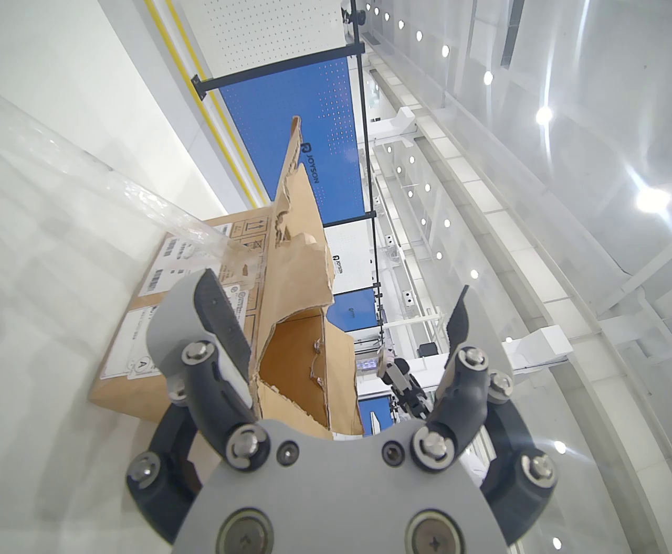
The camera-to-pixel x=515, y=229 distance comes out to 5.39 m.
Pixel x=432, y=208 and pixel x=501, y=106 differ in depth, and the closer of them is pixel x=501, y=106.
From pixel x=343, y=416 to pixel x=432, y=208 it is 7.60 m.
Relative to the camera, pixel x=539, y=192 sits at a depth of 4.96 m.
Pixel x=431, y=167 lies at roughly 7.41 m from the camera.
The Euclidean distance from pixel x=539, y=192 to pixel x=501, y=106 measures 2.31 m.
